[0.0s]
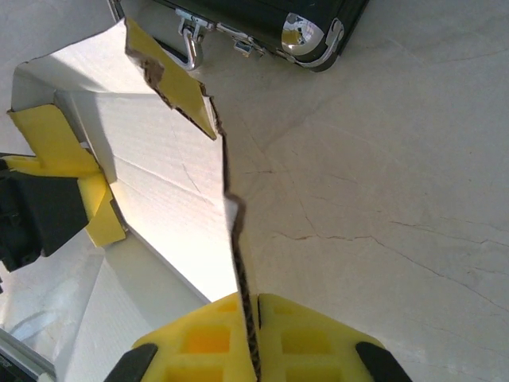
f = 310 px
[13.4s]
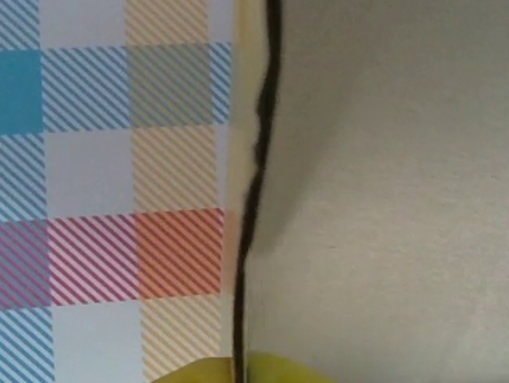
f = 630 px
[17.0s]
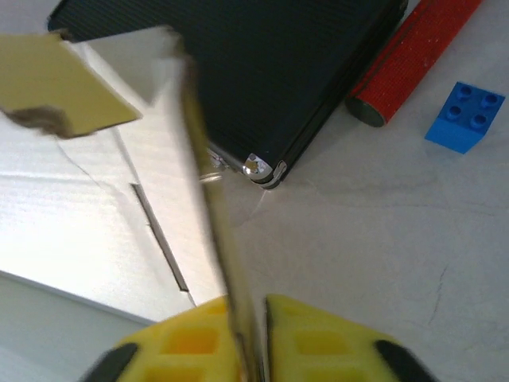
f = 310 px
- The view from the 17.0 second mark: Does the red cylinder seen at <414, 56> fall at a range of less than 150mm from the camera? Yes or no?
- no
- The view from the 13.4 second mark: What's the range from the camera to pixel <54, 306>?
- about 625mm
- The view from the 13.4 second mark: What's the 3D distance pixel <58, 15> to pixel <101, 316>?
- about 310mm
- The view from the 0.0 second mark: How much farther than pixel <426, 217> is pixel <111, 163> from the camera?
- about 41mm
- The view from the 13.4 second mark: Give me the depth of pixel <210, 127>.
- about 653mm
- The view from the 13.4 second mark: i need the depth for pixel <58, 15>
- about 632mm
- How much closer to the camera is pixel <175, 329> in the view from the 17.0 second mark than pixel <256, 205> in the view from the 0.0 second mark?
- 170mm
